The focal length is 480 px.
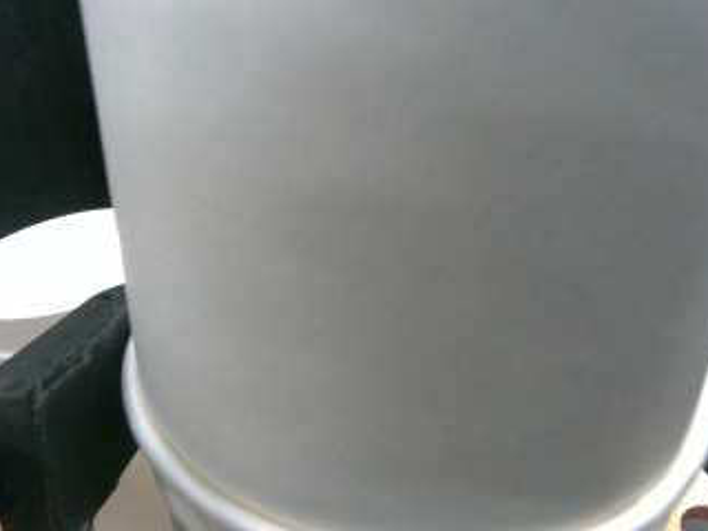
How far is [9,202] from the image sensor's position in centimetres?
103.4

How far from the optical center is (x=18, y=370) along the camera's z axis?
0.208 feet

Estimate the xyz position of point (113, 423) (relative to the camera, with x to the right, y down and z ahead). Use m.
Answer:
(-0.036, 0.024, 0.072)

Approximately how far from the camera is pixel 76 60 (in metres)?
1.04

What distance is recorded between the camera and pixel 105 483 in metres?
0.07

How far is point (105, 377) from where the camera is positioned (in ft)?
0.23

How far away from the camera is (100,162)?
1146 mm

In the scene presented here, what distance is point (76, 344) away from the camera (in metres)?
0.07

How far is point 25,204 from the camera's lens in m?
1.05

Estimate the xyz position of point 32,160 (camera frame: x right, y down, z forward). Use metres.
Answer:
(-0.698, -0.228, 1.041)

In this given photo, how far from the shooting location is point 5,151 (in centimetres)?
100.1

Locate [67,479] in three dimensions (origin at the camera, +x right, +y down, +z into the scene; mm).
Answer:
(-38, 28, 64)

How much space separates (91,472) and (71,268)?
0.07 meters

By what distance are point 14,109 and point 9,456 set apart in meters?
1.19

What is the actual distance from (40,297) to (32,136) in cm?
115.0
